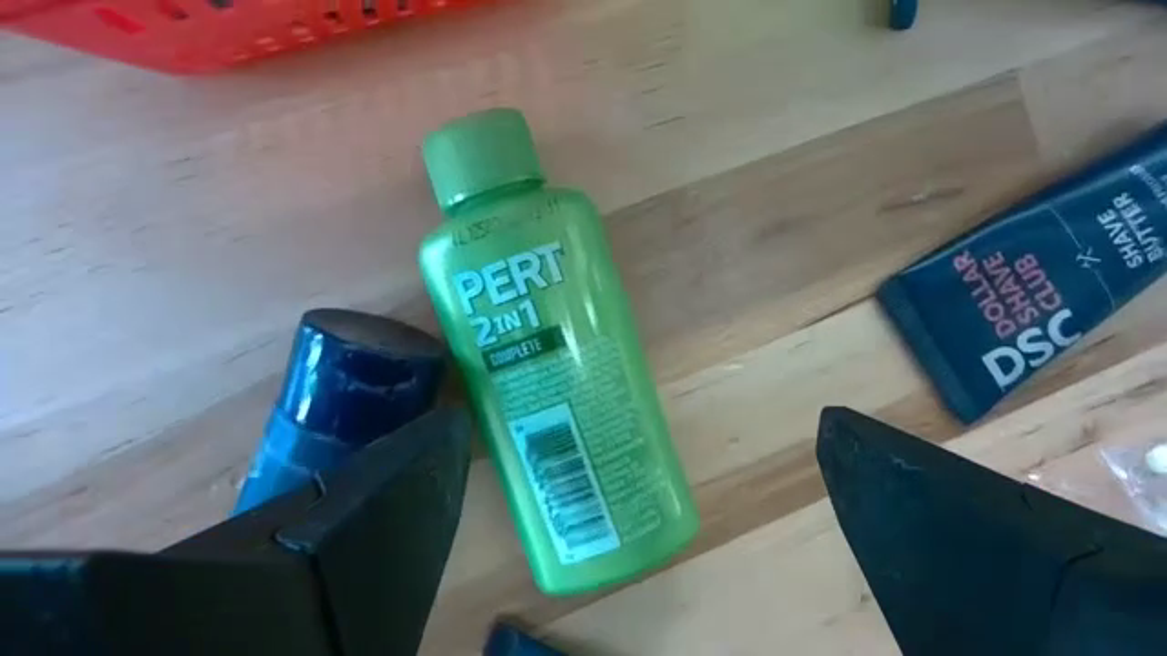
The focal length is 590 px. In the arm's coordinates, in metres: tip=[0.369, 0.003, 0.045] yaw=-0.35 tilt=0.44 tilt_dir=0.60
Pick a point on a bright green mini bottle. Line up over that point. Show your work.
Bright green mini bottle: pixel (549, 385)
Where the gripper would land: (630, 431)
Gap right in the image ~ -0.016 m
Gap up in the image ~ 0.009 m
Image right, in the arm's axes = (cos(yaw), sin(yaw)) = (cos(-0.35), sin(-0.35)) = (0.939, -0.343)
Image up, in the arm's axes = (-sin(yaw), cos(yaw)) = (0.343, 0.939)
Move = gap right * image right + gap up * image up = -0.016 * (0.939, -0.343) + 0.009 * (0.343, 0.939) = (-0.012, 0.014) m
Goal = tip + move = (0.369, 0.003) + (-0.012, 0.014) = (0.357, 0.017) m
Length of the move = sqrt((-0.012)**2 + 0.014**2) = 0.018 m
Lined up already (within 0.02 m)? 0.018 < 0.02, so yes
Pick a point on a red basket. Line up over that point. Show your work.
Red basket: pixel (221, 28)
Where the gripper would land: (630, 431)
Gap right in the image ~ -0.074 m
Gap up in the image ~ 0.073 m
Image right, in the arm's axes = (cos(yaw), sin(yaw)) = (cos(-0.35), sin(-0.35)) = (0.939, -0.343)
Image up, in the arm's axes = (-sin(yaw), cos(yaw)) = (0.343, 0.939)
Move = gap right * image right + gap up * image up = -0.074 * (0.939, -0.343) + 0.073 * (0.343, 0.939) = (-0.044, 0.094) m
Goal = tip + move = (0.369, 0.003) + (-0.044, 0.094) = (0.325, 0.097) m
Length of the move = sqrt((-0.044)**2 + 0.094**2) = 0.104 m
Lined up already (within 0.02 m)? 0.104 >= 0.02, so no
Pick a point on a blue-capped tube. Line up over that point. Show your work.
Blue-capped tube: pixel (338, 390)
Where the gripper would land: (630, 431)
Gap right in the image ~ -0.053 m
Gap up in the image ~ 0.009 m
Image right, in the arm's axes = (cos(yaw), sin(yaw)) = (cos(-0.35), sin(-0.35)) = (0.939, -0.343)
Image up, in the arm's axes = (-sin(yaw), cos(yaw)) = (0.343, 0.939)
Move = gap right * image right + gap up * image up = -0.053 * (0.939, -0.343) + 0.009 * (0.343, 0.939) = (-0.047, 0.027) m
Goal = tip + move = (0.369, 0.003) + (-0.047, 0.027) = (0.322, 0.030) m
Length of the move = sqrt((-0.047)**2 + 0.027**2) = 0.054 m
Lined up already (within 0.02 m)? 0.054 >= 0.02, so no
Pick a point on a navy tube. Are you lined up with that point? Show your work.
Navy tube: pixel (1040, 294)
Where the gripper would land: (630, 431)
Gap right in the image ~ 0.108 m
Gap up in the image ~ 0.028 m
Image right, in the arm's axes = (cos(yaw), sin(yaw)) = (cos(-0.35), sin(-0.35)) = (0.939, -0.343)
Image up, in the arm's axes = (-sin(yaw), cos(yaw)) = (0.343, 0.939)
Move = gap right * image right + gap up * image up = 0.108 * (0.939, -0.343) + 0.028 * (0.343, 0.939) = (0.111, -0.011) m
Goal = tip + move = (0.369, 0.003) + (0.111, -0.011) = (0.480, -0.008) m
Length of the move = sqrt(0.111**2 + (-0.011)**2) = 0.112 m
Lined up (within 0.02 m)? 0.112 >= 0.02, so no
